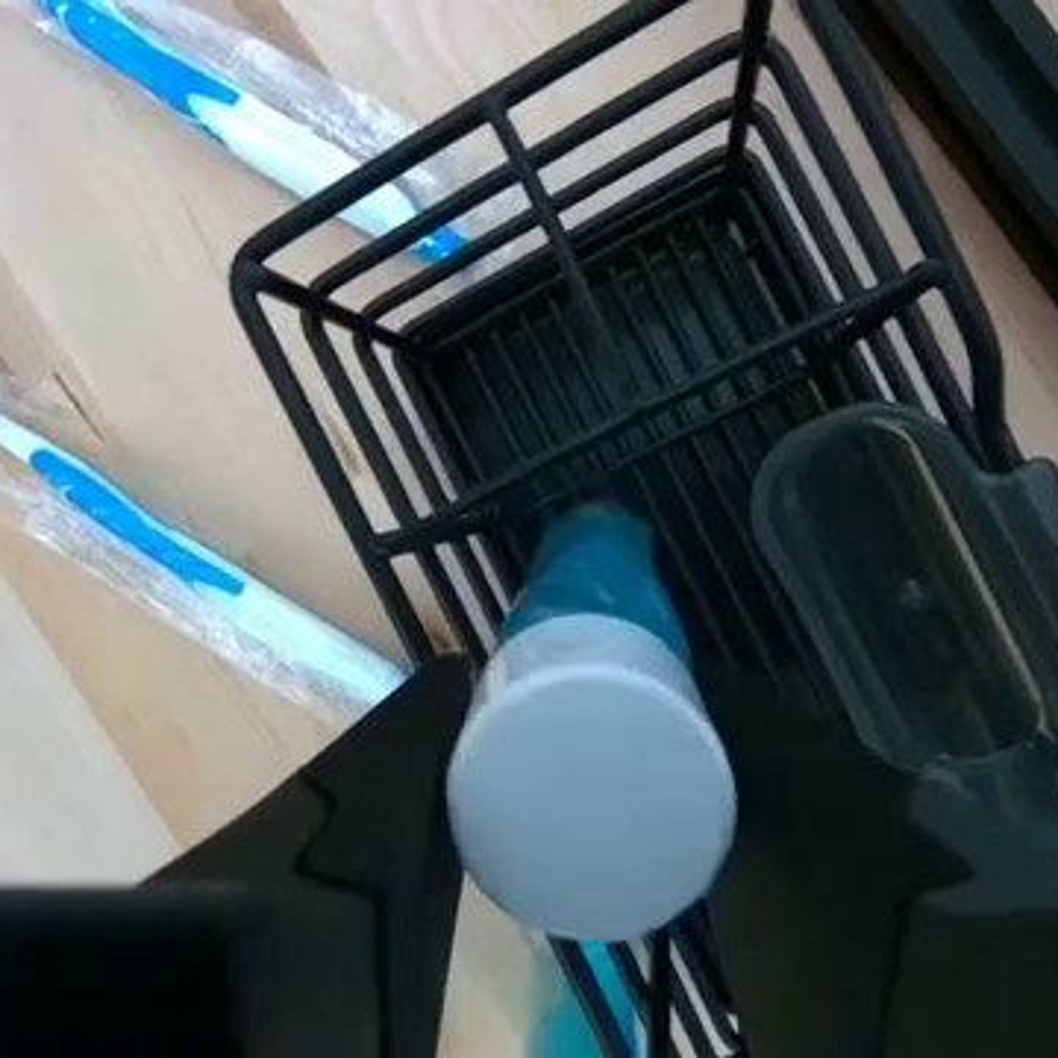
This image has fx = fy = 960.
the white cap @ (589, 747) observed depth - 2.8 inches.
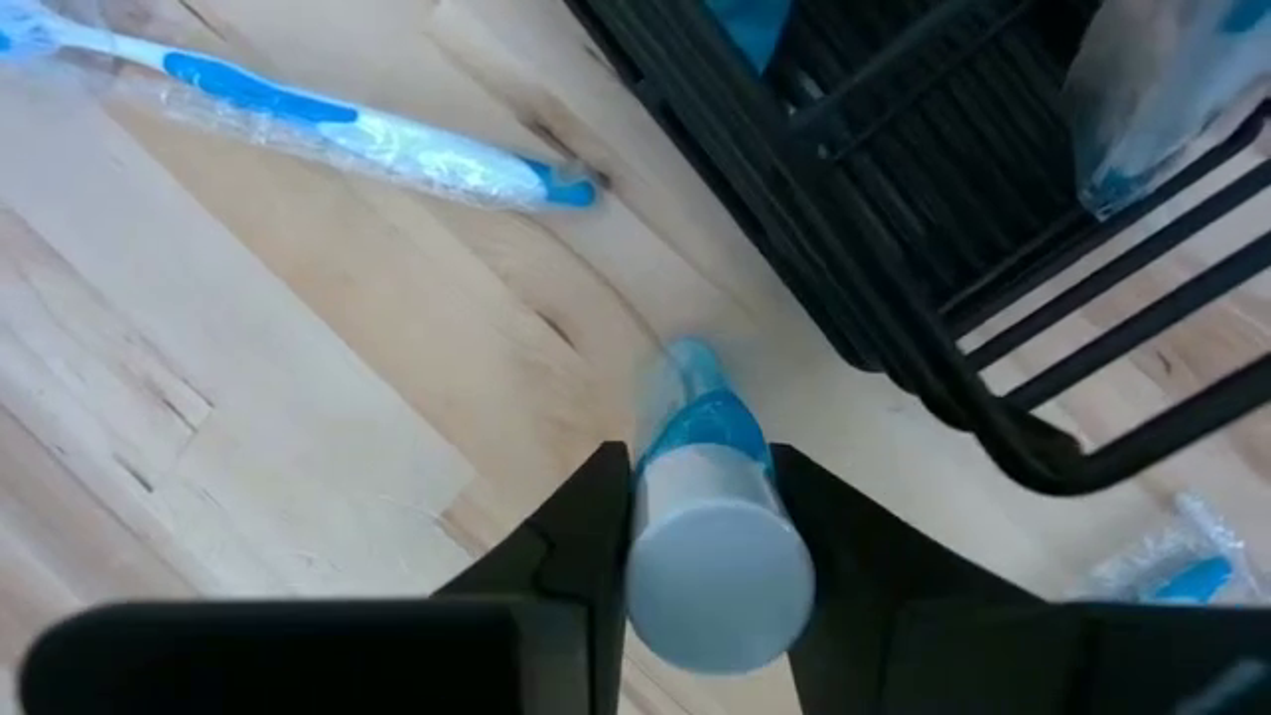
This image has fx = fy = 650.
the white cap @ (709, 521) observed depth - 2.8 inches.
